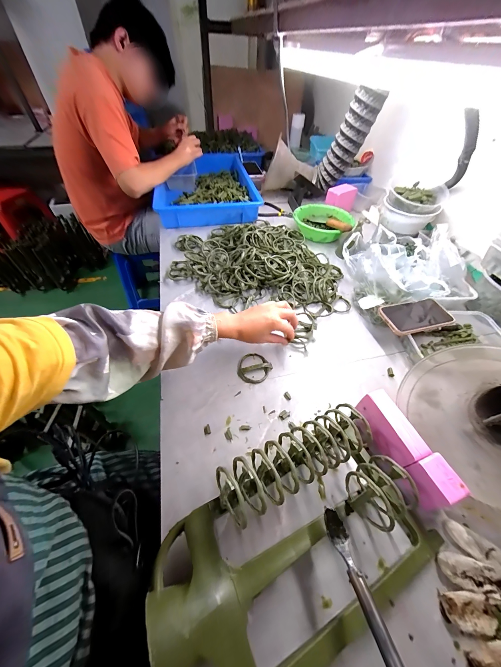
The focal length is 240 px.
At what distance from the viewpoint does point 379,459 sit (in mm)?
332

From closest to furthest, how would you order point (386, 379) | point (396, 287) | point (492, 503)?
point (492, 503), point (386, 379), point (396, 287)

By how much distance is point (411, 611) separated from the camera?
28.1cm

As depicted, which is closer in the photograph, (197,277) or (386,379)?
(386,379)

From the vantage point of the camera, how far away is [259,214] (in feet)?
3.019

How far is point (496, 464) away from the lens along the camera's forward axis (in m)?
0.347

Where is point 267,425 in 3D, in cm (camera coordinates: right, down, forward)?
(3.0, 16.1, 41.8)

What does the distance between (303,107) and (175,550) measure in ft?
5.872

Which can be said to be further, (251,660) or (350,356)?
(350,356)

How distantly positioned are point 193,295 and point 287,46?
809mm

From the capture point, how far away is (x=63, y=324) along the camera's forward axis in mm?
290

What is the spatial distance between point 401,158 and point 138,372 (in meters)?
1.284

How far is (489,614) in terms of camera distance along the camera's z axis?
0.279m

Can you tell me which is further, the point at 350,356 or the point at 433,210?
the point at 433,210

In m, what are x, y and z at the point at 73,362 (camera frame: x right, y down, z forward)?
(-0.207, 0.033, 0.279)

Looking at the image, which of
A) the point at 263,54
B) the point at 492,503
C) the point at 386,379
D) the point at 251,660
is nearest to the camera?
the point at 251,660

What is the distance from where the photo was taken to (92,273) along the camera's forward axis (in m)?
1.840

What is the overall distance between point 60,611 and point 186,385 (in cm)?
29.8

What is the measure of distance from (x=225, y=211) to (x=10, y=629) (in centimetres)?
94.5

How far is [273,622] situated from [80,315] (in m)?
0.436

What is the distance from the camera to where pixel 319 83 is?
1.173 metres

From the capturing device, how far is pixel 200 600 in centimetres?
24.2

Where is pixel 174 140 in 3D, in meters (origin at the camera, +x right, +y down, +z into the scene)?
(-0.347, -0.888, 1.095)
